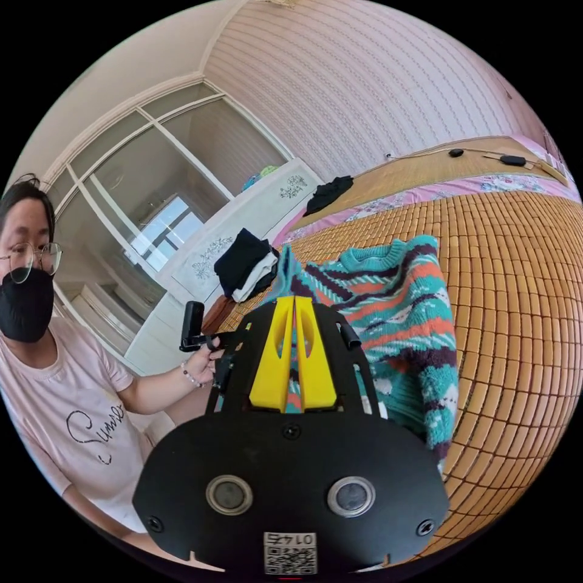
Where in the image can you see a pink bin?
I don't see any pink bin in this image.

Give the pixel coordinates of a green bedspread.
The camera can't see the green bedspread from here.

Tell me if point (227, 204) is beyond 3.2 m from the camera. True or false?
false

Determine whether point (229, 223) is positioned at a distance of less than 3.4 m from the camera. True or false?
true

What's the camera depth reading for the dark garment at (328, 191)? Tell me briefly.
Estimated at 1.39 m.

